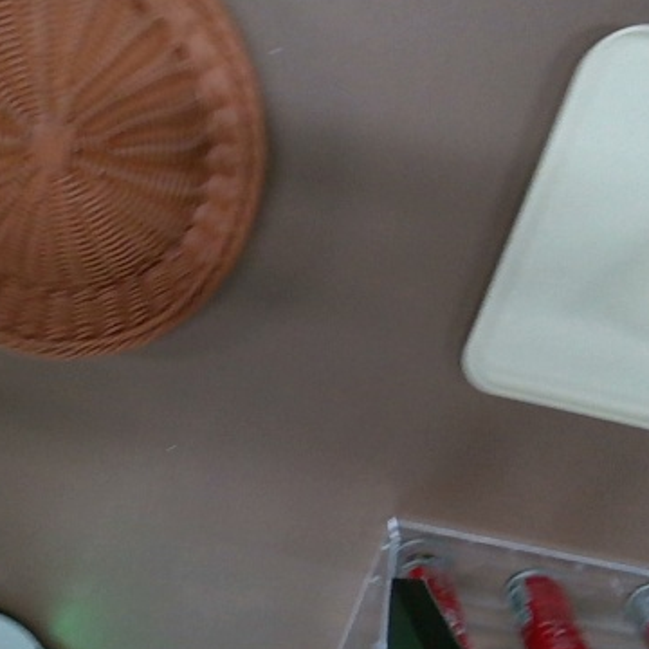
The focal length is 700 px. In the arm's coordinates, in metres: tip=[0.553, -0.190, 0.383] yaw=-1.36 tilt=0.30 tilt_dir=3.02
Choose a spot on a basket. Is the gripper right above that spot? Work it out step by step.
Basket: pixel (38, 119)
Going straight down, the gripper lands at: (271, 206)
Offset right in the picture ≈ -0.161 m
Offset up in the picture ≈ 0.062 m
Picture right, in the arm's axes = (cos(yaw), sin(yaw)) = (cos(-1.36), sin(-1.36)) = (0.209, -0.978)
Picture up, in the arm's axes = (-sin(yaw), cos(yaw)) = (0.978, 0.209)
Move = offset right * picture right + offset up * picture up = -0.161 * (0.209, -0.978) + 0.062 * (0.978, 0.209) = (0.027, 0.170) m
New position = tip + move = (0.553, -0.190) + (0.027, 0.170) = (0.580, -0.020) m
Distance to move = sqrt(0.027^2 + 0.170^2) = 0.172 m
Lined up (within 0.02 m)? 0.172 >= 0.02, so no
